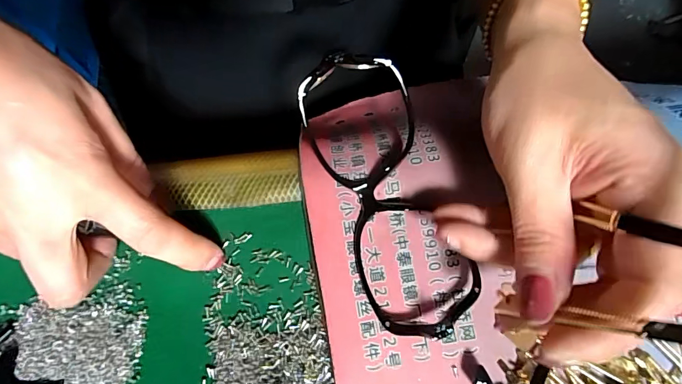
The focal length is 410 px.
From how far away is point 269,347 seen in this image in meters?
0.210

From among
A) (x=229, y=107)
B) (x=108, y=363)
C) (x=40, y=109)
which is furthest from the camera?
(x=229, y=107)

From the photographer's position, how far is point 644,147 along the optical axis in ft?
0.459

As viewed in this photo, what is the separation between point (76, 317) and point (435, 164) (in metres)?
0.203

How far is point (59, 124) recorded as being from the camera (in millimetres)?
164

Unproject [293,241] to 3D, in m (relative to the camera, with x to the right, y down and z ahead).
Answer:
(-0.026, 0.027, 0.224)

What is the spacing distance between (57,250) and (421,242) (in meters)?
0.168

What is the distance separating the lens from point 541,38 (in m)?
0.174

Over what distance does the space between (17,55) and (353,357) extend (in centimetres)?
19.5

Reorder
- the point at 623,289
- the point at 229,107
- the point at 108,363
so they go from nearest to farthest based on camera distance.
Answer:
1. the point at 623,289
2. the point at 108,363
3. the point at 229,107

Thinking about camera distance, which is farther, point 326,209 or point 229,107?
point 229,107

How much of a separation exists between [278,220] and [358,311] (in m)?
0.065

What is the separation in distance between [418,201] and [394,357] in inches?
3.17

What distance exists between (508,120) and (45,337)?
240mm

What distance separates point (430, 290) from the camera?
0.217m

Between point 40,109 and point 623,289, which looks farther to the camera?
point 40,109

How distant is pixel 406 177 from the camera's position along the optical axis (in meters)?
0.225

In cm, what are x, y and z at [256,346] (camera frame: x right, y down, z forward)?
(-4.3, 7.8, 21.0)

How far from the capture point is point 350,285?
0.703ft

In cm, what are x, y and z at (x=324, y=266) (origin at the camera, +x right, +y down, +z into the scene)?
(-0.9, 3.8, 21.2)

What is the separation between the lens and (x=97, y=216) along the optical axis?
0.169 meters

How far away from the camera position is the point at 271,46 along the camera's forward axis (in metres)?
0.326

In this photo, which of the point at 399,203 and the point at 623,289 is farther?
the point at 399,203
